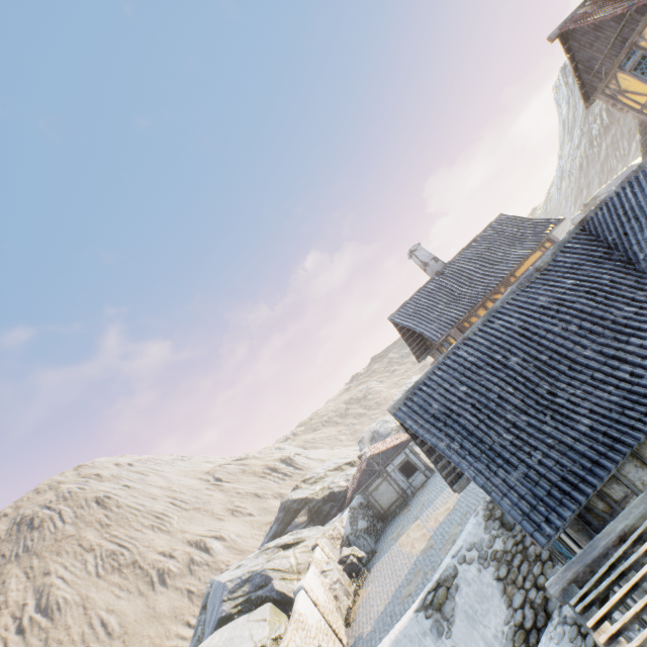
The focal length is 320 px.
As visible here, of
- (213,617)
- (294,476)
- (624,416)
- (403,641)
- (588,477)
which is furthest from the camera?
(294,476)

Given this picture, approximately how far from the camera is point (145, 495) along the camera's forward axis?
6525 cm

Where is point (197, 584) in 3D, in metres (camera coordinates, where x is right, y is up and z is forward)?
(-16.45, -34.16, 42.28)

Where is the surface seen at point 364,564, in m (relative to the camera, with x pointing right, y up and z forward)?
(2.75, -16.20, 21.73)

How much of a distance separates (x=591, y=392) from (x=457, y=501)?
1551cm

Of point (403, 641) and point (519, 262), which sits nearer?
point (403, 641)

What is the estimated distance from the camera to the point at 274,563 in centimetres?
2138

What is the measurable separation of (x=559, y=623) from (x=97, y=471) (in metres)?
97.0

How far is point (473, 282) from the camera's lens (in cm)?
1795

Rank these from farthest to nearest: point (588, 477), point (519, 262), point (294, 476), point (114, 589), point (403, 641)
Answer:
point (294, 476) > point (114, 589) > point (519, 262) > point (403, 641) > point (588, 477)

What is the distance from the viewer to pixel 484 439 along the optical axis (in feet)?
21.7

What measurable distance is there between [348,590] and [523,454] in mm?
18784

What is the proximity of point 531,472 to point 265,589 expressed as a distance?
2116 cm

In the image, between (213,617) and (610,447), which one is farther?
(213,617)

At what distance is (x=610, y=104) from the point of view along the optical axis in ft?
50.1

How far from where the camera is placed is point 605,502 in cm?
553

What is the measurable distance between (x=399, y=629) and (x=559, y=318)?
796 cm

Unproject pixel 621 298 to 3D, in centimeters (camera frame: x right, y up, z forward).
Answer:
(674, 56, 732)

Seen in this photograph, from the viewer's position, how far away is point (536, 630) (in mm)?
7363

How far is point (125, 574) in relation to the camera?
4675 centimetres

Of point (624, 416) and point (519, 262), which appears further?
point (519, 262)

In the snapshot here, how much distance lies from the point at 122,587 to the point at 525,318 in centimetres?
6136

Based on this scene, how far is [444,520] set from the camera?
59.3 feet
